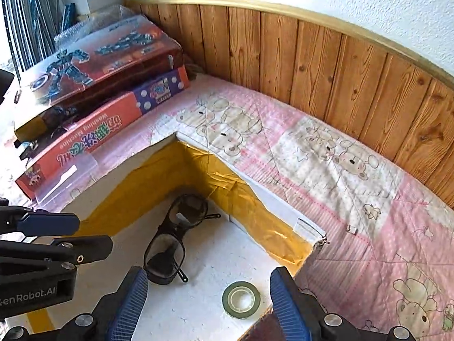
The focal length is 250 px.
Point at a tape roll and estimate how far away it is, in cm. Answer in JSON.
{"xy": [240, 298], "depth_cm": 29.4}
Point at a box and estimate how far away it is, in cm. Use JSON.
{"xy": [83, 137], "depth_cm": 45.7}
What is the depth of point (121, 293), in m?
0.094
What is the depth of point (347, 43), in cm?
32.7
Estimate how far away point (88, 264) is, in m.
0.334
